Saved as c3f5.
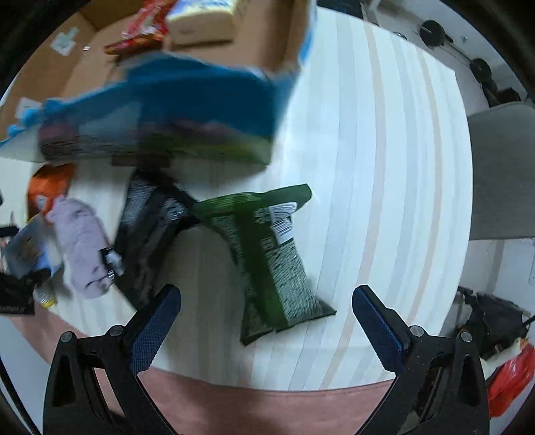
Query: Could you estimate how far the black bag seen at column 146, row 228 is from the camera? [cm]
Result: 13.8
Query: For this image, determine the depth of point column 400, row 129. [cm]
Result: 15.6
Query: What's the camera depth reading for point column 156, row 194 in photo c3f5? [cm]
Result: 13.8
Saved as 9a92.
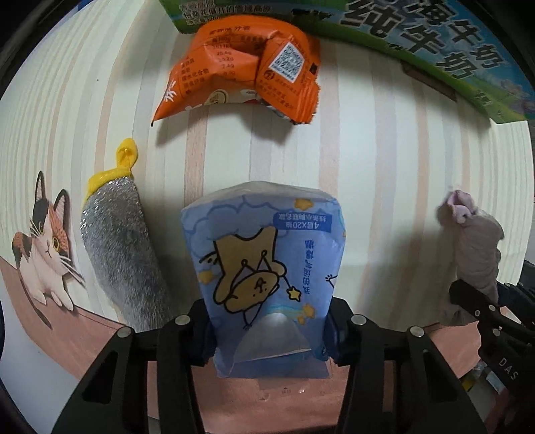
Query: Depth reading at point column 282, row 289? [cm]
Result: 8.7
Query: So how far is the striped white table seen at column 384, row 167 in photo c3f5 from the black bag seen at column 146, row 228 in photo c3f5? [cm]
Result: 20.6
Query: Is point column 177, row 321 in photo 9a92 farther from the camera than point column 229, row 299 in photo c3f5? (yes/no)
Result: no
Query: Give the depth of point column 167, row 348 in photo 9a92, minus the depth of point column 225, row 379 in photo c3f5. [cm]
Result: -11.6
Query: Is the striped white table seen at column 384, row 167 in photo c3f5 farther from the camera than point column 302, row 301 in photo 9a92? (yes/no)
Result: yes
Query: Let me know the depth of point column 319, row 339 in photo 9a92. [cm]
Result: 9.0
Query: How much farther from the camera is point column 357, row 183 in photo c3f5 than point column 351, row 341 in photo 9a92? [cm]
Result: 8.9
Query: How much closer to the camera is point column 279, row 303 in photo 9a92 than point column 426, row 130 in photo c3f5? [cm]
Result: 6.8
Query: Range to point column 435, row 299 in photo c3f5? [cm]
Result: 17.5
